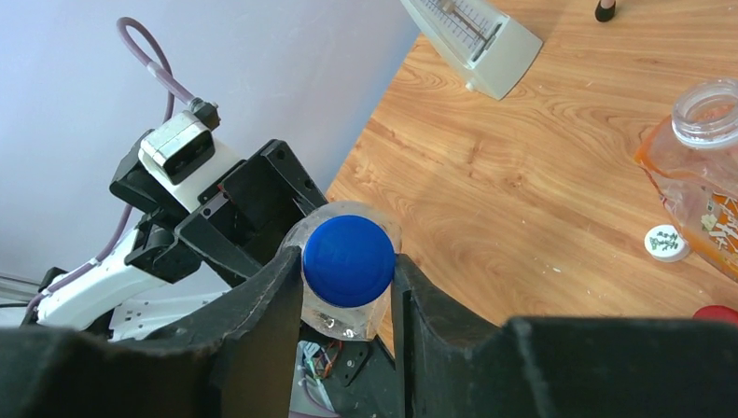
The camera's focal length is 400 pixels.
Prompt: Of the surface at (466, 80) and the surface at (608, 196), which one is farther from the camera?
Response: The surface at (466, 80)

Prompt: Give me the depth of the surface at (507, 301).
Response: 433 millimetres

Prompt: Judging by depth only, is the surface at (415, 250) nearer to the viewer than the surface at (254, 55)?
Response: Yes

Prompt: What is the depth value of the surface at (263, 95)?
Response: 747 millimetres

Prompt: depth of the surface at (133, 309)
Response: 540 millimetres

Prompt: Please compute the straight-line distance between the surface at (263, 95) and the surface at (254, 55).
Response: 72 millimetres

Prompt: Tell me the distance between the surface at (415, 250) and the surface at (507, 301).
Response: 166 millimetres

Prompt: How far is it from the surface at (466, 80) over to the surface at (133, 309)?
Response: 567 millimetres

